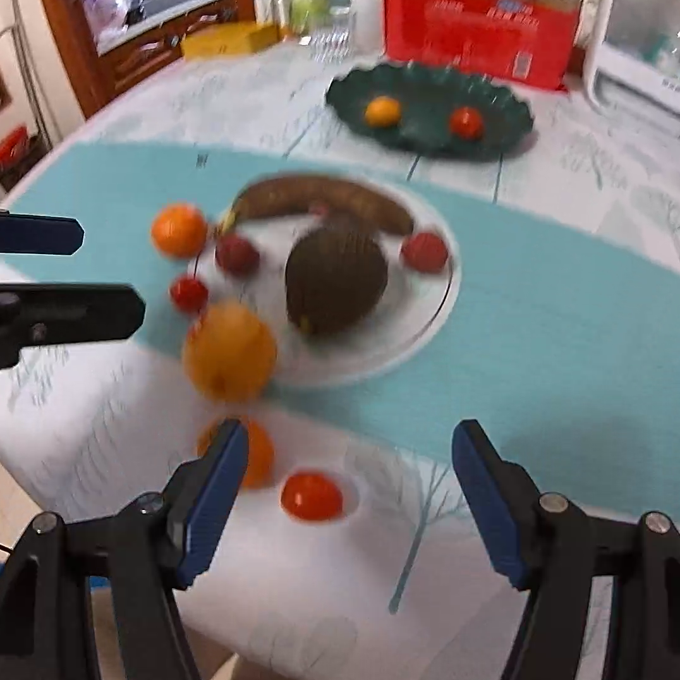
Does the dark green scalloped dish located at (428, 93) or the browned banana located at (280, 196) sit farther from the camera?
The dark green scalloped dish
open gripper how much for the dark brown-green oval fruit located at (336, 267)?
5.7 cm
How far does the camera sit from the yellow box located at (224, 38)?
55.6 cm
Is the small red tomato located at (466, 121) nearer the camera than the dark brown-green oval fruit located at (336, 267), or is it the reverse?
The dark brown-green oval fruit
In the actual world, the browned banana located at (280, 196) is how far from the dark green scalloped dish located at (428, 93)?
28.2 cm
